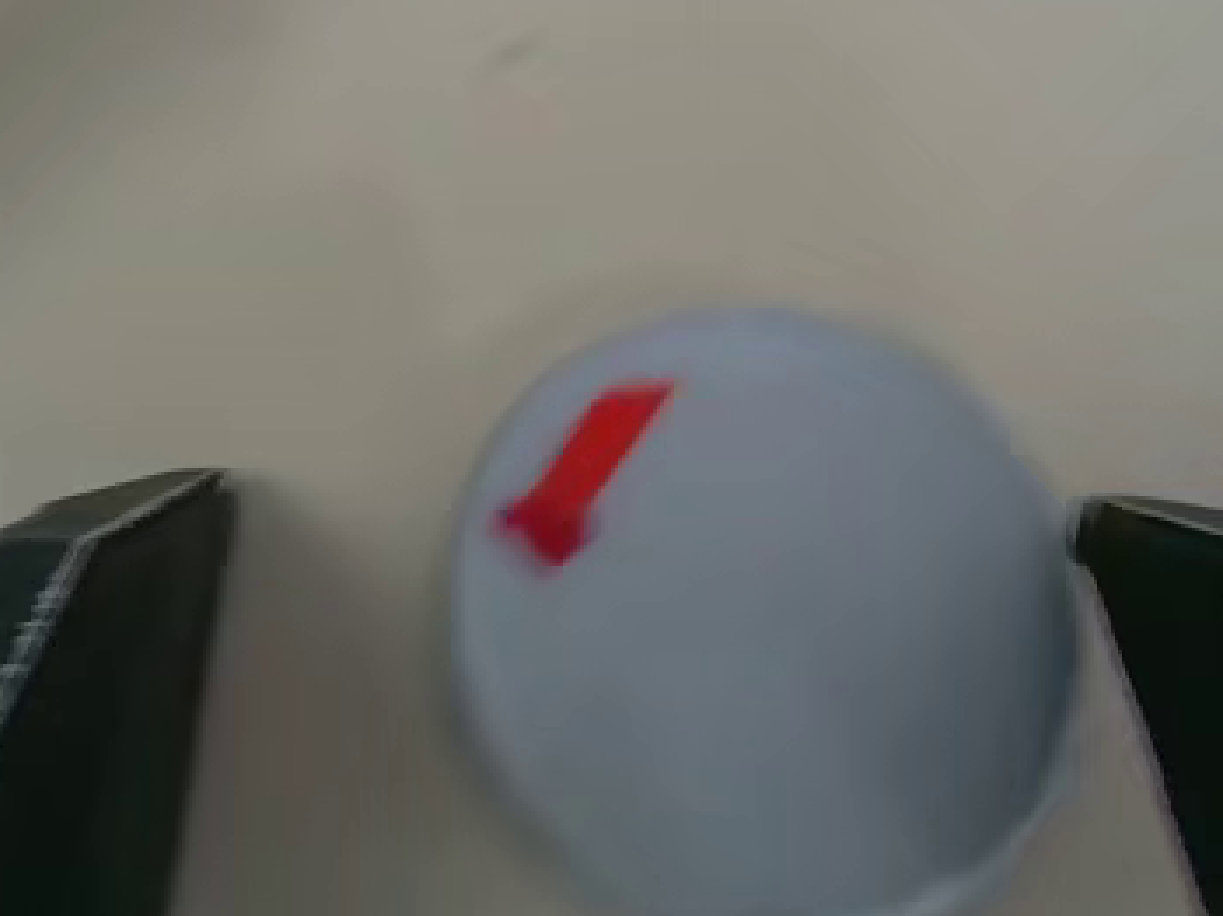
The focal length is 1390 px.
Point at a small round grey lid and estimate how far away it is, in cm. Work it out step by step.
Position in the image: (766, 606)
Edges: (454, 650), (1075, 619)
Size in the image = √((1075 − 454)² + (650 − 619)²) = 622 px
Real size ≈ 4.5 cm
Depth = focal length × real size ÷ size in the image = 1390 × 4.5 ÷ 622 = 10.1 cm
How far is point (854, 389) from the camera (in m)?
0.10
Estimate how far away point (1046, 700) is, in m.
0.10
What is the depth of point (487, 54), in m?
0.14
